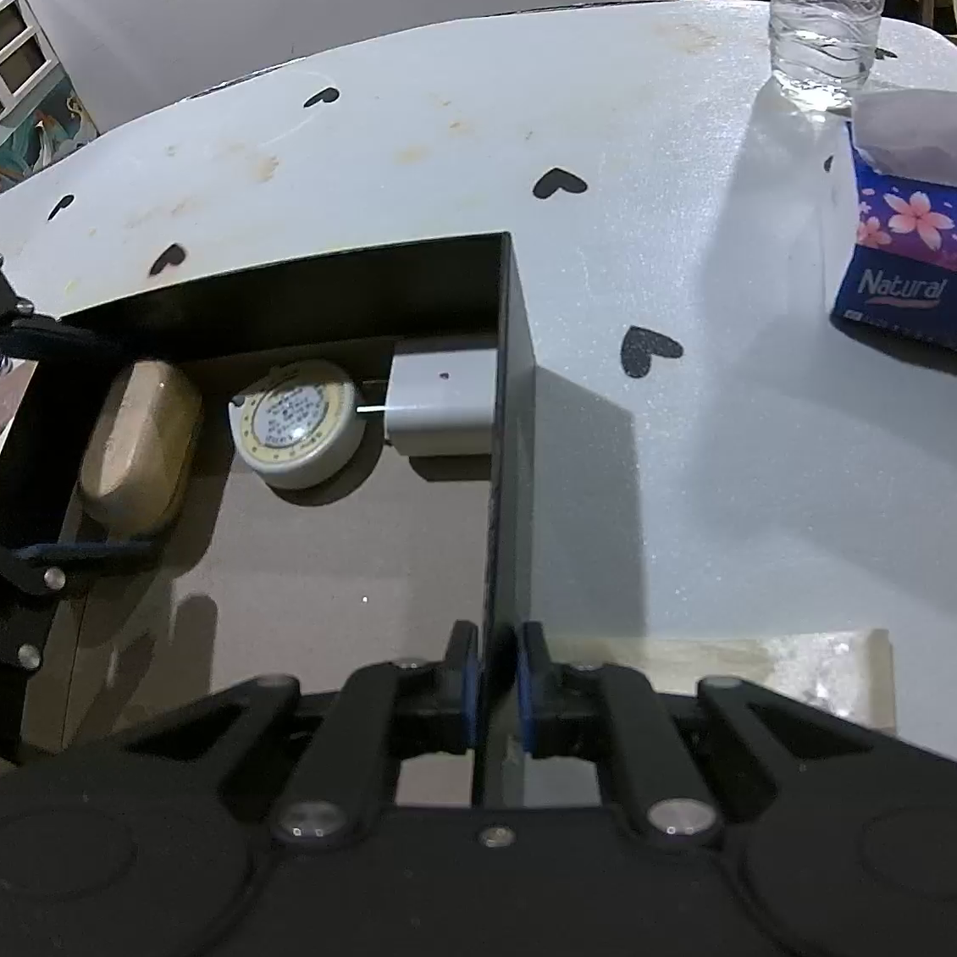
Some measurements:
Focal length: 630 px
What's the minimum gripper opening that fits around the round tape measure seen at (x=298, y=427) in cm?
5.1
Distance from the round tape measure seen at (x=298, y=427) to the blue flowered tissue box seen at (x=947, y=267) in cm?
25.0
Estimate depth: the round tape measure seen at (x=298, y=427). Report lengths in cm.
22.7
